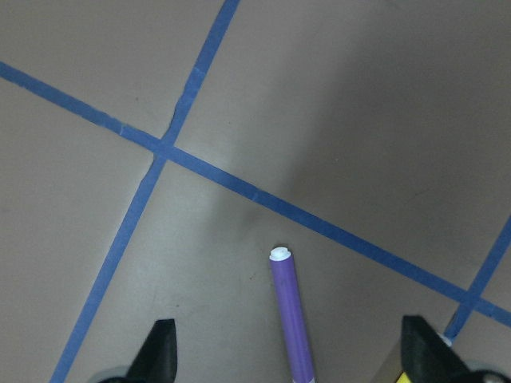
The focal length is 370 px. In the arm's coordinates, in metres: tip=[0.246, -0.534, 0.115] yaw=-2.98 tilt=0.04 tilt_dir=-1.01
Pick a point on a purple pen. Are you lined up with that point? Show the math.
Purple pen: pixel (281, 258)
Where the gripper would land: (279, 267)
Error right in the image ≈ 0.002 m
Error up in the image ≈ 0.006 m
Image right, in the arm's axes = (cos(yaw), sin(yaw)) = (cos(-2.98), sin(-2.98)) = (-0.987, -0.161)
Image up, in the arm's axes = (-sin(yaw), cos(yaw)) = (0.161, -0.987)
Move = error right * image right + error up * image up = 0.002 * (-0.987, -0.161) + 0.006 * (0.161, -0.987) = (-0.001, -0.006) m
New position = tip + move = (0.246, -0.534) + (-0.001, -0.006) = (0.245, -0.540) m
Distance to move = sqrt((-0.001)^2 + (-0.006)^2) = 0.006 m
Lined up (within 0.02 m)? 0.006 < 0.02, so yes
